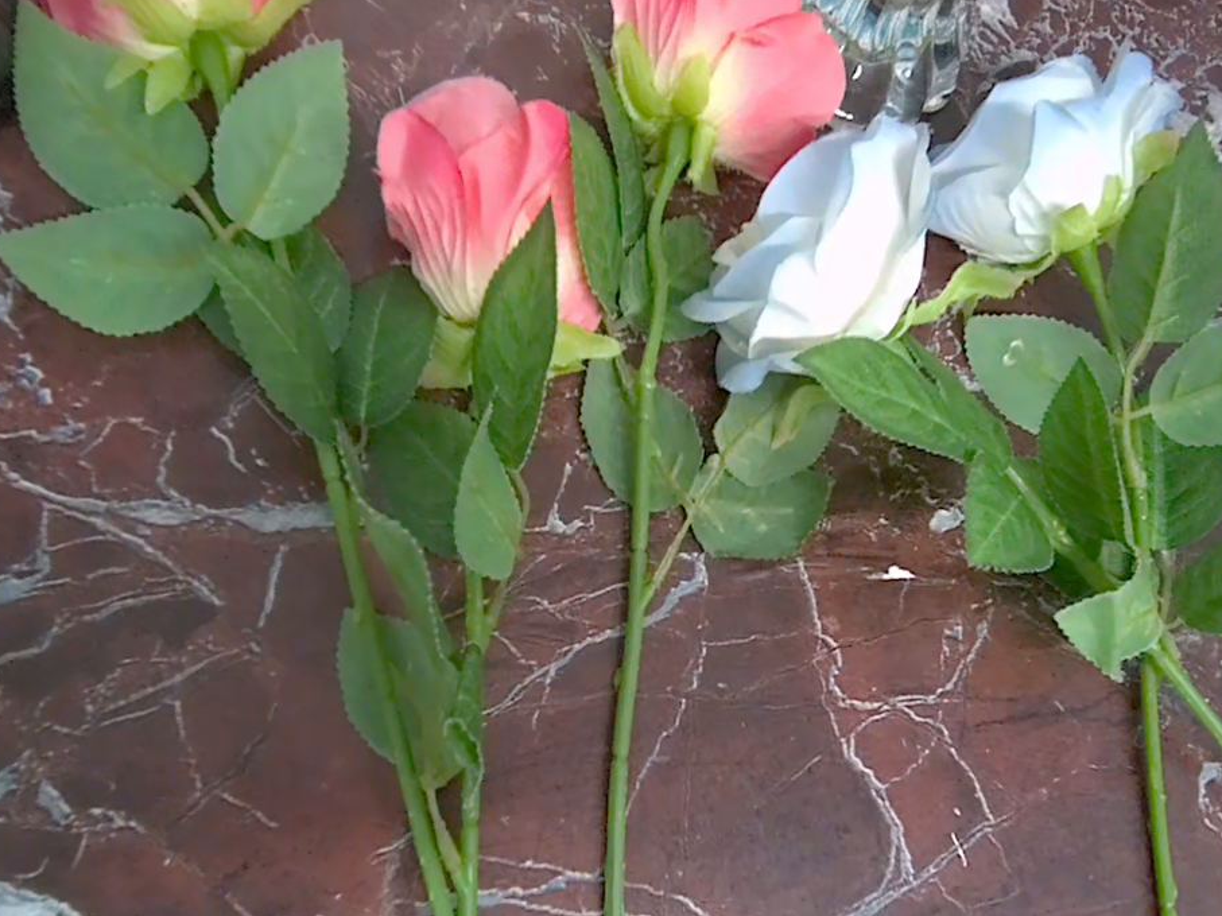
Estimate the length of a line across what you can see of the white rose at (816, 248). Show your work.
Actual size: about 4.8 cm
Edges: (784, 166), (850, 335)
Size in pixels = sqrt((850 - 784)^2 + (335 - 166)^2) = 181 px
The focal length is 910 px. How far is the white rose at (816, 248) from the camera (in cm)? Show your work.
Depth = focal length * actual size / size in pixels = 910 * 4.8 / 181 = 24.1 cm
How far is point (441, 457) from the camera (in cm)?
25.3
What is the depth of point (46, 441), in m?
0.24
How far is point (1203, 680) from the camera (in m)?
0.31
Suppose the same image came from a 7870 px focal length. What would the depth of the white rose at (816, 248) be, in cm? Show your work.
Depth = focal length * actual size / size in pixels = 7870 * 4.8 / 181 = 208.7 cm
